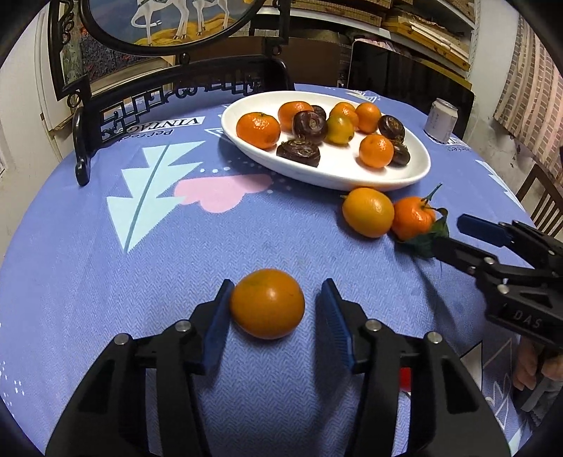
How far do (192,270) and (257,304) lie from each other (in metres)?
0.060

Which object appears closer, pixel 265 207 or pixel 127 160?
pixel 265 207

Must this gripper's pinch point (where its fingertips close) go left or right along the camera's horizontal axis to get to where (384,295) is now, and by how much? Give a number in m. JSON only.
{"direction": "right", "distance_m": 0.072}

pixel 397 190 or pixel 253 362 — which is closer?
pixel 253 362

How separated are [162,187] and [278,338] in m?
0.167

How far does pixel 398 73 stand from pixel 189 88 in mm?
2333

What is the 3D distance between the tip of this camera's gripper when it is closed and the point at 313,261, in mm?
30

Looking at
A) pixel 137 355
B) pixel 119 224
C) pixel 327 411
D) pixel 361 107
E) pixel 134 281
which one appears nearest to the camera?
pixel 137 355

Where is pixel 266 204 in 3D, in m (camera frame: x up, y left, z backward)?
(0.021, 0.010, -0.176)

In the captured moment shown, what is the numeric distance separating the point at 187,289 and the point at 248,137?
5.82 inches

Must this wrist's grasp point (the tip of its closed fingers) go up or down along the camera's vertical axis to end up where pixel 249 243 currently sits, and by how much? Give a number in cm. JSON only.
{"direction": "up", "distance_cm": 2.5}

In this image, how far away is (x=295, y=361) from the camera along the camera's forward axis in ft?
0.333

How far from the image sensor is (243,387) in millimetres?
90

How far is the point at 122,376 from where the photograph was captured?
1.78 inches

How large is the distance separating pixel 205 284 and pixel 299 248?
68mm

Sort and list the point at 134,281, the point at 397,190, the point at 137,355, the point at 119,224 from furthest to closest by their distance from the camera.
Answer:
the point at 397,190 → the point at 119,224 → the point at 134,281 → the point at 137,355

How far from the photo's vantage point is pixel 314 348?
10.7 cm

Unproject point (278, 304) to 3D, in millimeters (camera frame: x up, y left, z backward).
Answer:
(-35, 0, -96)

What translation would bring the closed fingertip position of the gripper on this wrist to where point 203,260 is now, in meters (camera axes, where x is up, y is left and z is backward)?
(0.014, 0.050, -0.008)

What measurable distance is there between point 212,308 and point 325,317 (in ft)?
0.217

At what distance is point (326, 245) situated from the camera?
153 mm

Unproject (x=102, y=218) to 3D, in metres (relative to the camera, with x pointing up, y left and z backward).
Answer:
(0.010, 0.165, -0.153)

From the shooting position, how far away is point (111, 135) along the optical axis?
0.233 m

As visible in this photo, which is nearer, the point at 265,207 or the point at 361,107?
the point at 265,207

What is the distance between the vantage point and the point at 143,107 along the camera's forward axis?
0.800 feet

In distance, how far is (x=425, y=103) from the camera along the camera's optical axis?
1.346m

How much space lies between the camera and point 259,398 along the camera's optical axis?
87 millimetres
